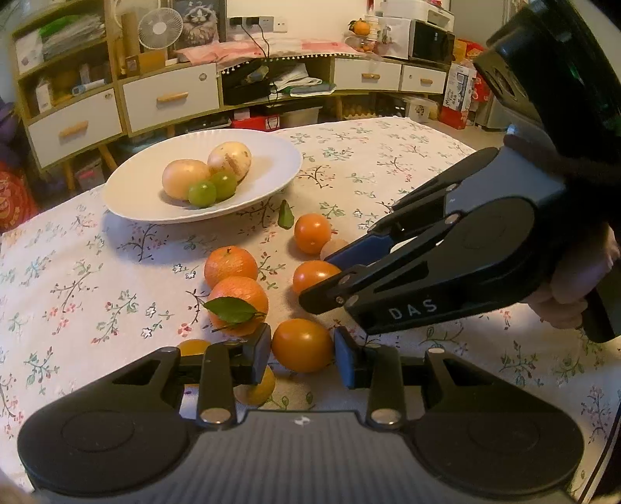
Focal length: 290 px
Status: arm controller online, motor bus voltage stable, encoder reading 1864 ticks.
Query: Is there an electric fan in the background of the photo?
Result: Yes, a small fan sits on top of the furniture at the back.
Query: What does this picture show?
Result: Two black grippers, one coming in from the right with a hand behind it, reach toward small orange fruits on a flower-patterned tablecloth, with a plate of round produce and cluttered furniture behind them.
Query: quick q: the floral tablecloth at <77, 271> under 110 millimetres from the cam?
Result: No.
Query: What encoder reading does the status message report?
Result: The encoder reading is 1864 ticks.
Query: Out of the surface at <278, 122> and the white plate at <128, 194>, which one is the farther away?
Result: The surface at <278, 122>.
